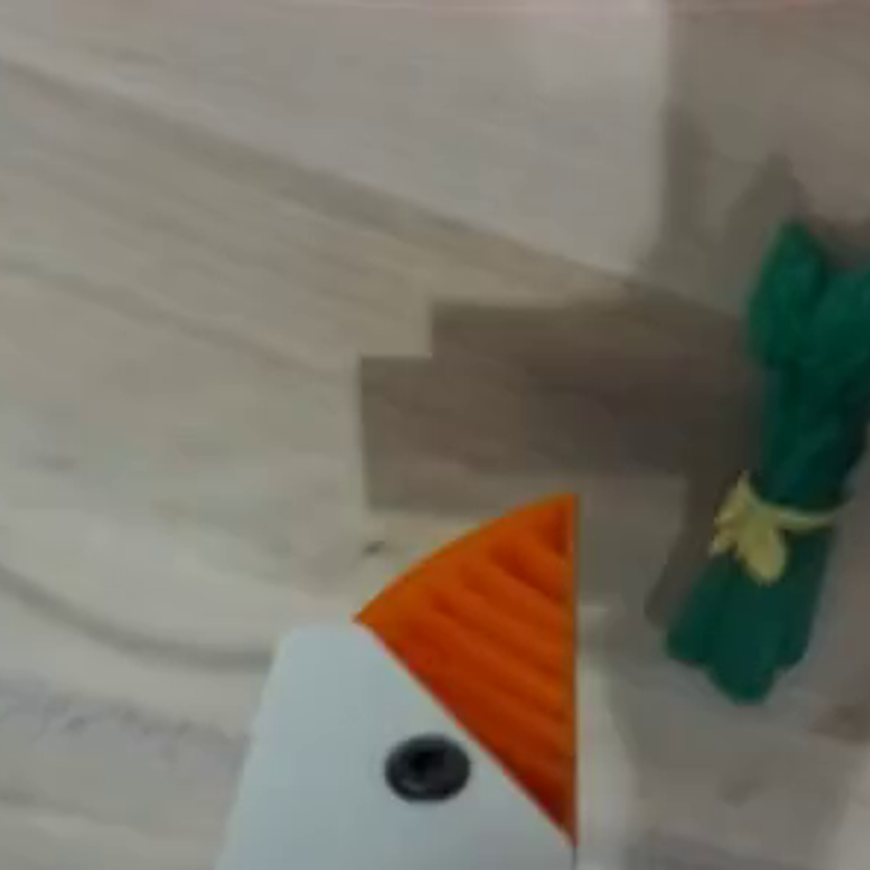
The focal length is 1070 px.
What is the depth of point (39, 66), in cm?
19.2
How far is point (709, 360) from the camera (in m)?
0.215
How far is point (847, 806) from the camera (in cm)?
26.6
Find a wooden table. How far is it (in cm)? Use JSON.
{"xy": [16, 351], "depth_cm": 21.7}
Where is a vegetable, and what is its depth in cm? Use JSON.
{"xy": [803, 457], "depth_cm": 21.1}
